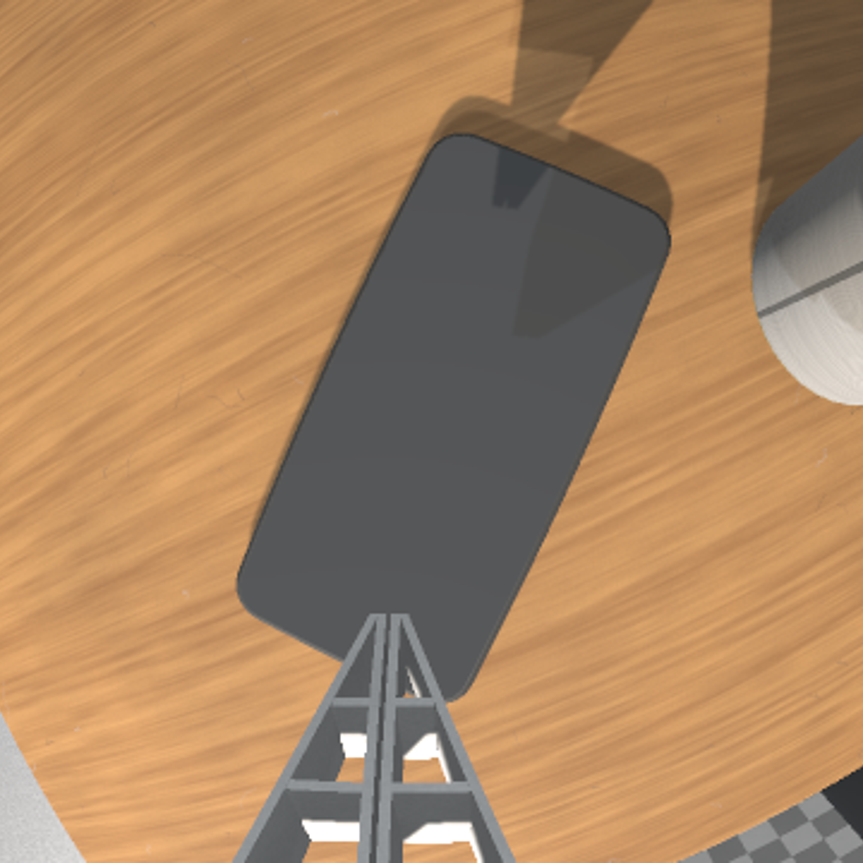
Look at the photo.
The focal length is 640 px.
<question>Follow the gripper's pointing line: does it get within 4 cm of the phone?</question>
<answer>Yes</answer>
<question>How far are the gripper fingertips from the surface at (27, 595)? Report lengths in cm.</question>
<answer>15.4</answer>
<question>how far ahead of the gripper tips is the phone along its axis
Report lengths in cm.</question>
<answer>6.6</answer>
